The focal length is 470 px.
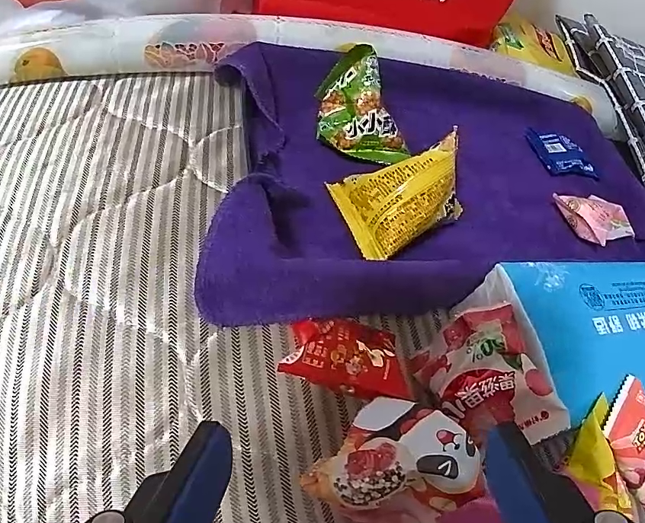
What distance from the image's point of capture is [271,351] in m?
0.22

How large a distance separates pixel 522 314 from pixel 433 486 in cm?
9.3

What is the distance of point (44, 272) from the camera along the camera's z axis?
222 millimetres

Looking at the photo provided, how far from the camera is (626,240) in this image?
32.6 cm

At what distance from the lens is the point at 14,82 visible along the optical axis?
0.975ft

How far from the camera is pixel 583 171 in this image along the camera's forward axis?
36.4cm

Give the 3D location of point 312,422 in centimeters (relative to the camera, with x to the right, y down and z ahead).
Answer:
(-0.5, 7.3, 20.5)

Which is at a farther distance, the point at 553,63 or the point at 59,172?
the point at 553,63

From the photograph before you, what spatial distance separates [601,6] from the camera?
48.3 cm

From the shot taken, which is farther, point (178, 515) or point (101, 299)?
point (101, 299)

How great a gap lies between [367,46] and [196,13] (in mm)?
158

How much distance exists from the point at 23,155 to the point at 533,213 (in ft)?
1.20

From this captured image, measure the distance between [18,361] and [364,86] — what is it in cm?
25.6

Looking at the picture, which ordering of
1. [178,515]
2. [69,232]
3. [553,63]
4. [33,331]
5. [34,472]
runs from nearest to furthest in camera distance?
[178,515], [34,472], [33,331], [69,232], [553,63]

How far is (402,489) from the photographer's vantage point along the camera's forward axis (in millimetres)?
144

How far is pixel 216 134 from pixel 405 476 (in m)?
0.25

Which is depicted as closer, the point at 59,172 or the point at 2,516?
the point at 2,516

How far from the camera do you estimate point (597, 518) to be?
0.06 metres

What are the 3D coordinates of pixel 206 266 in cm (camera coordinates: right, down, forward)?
(-5.4, 0.2, 21.3)

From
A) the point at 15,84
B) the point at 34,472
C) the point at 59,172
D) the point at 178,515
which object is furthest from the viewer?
the point at 15,84

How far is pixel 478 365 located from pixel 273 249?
0.10 metres

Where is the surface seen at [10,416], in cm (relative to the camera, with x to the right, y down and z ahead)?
(-14.6, 6.6, 17.2)

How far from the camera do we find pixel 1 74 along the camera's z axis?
11.14 inches
